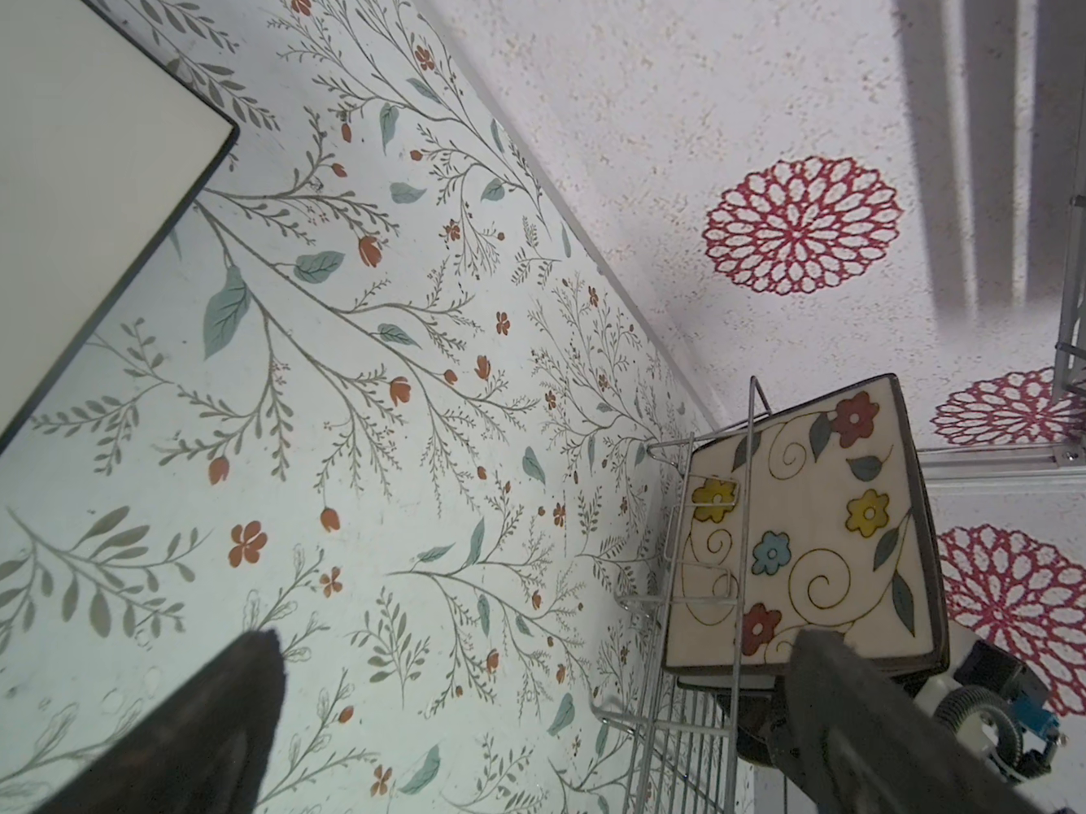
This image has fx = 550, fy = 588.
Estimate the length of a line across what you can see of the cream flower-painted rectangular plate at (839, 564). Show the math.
Real size ≈ 20.1 cm
Edge pixels: (680, 560), (930, 518)
Apparent size = √((930 - 680)² + (560 - 518)²) = 254 px
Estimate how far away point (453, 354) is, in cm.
34.6
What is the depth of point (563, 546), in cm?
41.2
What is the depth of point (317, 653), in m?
0.245
